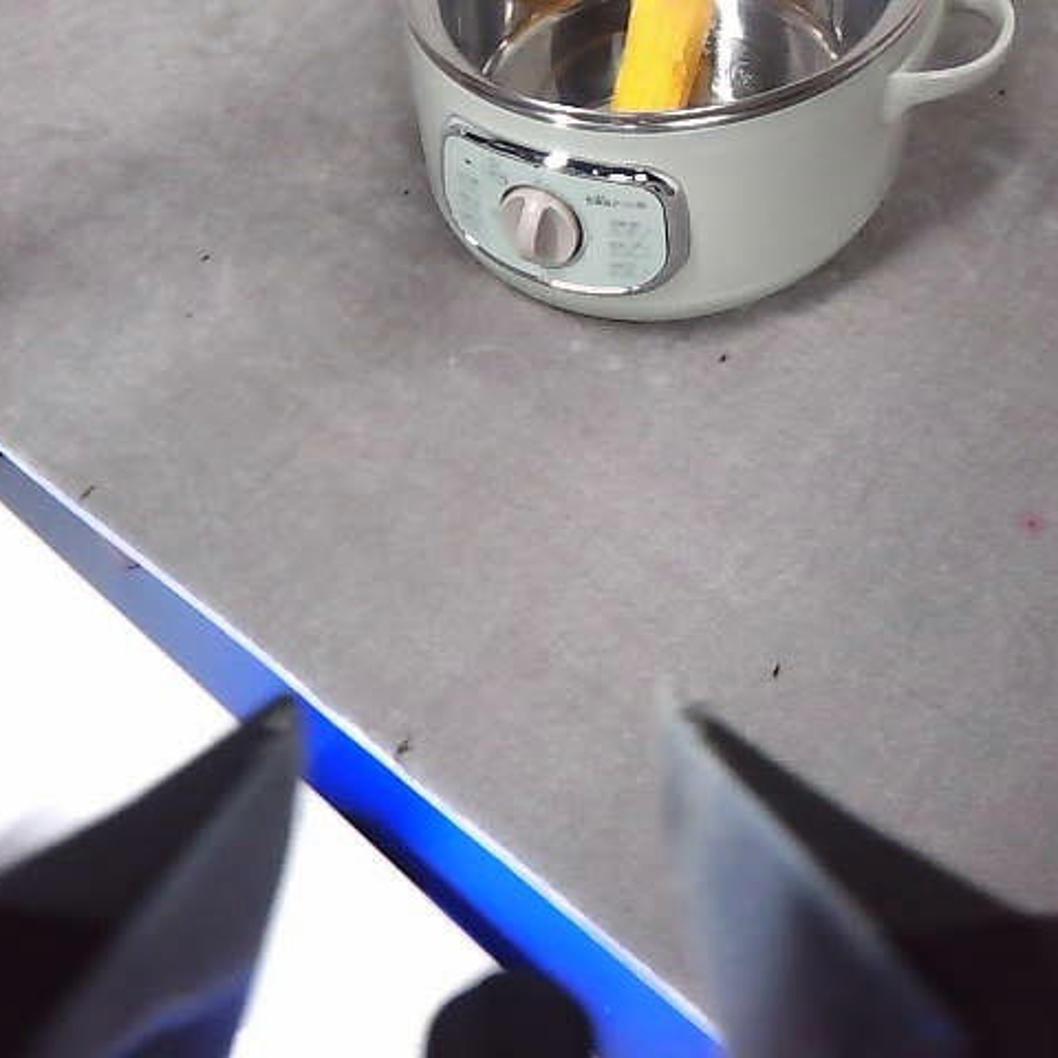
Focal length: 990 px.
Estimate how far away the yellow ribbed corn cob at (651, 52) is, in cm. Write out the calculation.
Physical size ≈ 3.8 cm
Endpoints: (625, 47), (699, 62)
Size in pixels = √((699 − 625)² + (62 − 47)²) = 76 px
Distance = focal length × physical size ÷ size in pixels = 990 × 3.8 ÷ 76 = 49.5 cm
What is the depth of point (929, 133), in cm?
54.7
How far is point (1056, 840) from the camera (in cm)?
37.6
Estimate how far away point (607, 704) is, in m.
0.422
